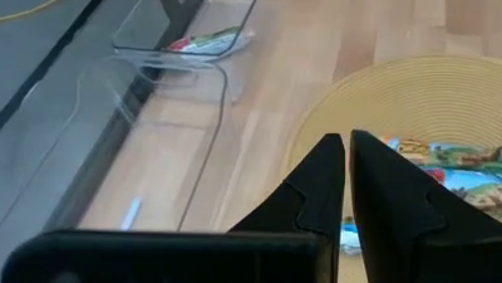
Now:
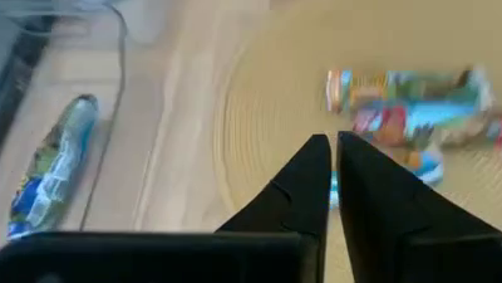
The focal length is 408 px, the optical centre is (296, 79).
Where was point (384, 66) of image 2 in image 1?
[428, 138]
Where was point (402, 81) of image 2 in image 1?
[442, 151]
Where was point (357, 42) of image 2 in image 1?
[405, 115]
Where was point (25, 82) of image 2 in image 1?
[133, 117]
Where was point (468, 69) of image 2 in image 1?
[501, 148]
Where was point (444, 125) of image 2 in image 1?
[478, 190]
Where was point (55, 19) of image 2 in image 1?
[163, 73]
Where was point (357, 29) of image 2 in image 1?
[406, 105]
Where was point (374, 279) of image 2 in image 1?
on the gripper
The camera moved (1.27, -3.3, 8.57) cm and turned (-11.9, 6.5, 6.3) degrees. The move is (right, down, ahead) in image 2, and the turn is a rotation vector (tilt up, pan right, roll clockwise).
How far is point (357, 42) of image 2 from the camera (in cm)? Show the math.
Same point in image 1: (405, 115)
Lens distortion: small
Corrected for the turn = (405, 115) rotated by (11.9, -6.5, -6.3) degrees = (356, 21)
Disparity in y = 21 - 42 = -21 px
Pixels from centre = 21 - 79 = -58 px
Depth = (focal length * move down - pixels from centre * move ahead) / disparity = (408 * (-3.3) - (-58) * 8.57) / (-21) = (-1346.4 - (-497.06)) / (-21) = -849.34 / (-21) = 40.4 cm
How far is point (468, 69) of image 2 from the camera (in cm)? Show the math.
Same point in image 1: (501, 148)
Lens distortion: small
Corrected for the turn = (501, 148) rotated by (11.9, -6.5, -6.3) degrees = (446, 42)
Disparity in y = 42 - 69 = -27 px
Pixels from centre = 42 - 79 = -37 px
Depth = (focal length * move down - pixels from centre * move ahead) / disparity = (408 * (-3.3) - (-37) * 8.57) / (-27) = (-1346.4 - (-317.09)) / (-27) = -1029.31 / (-27) = 38.1 cm
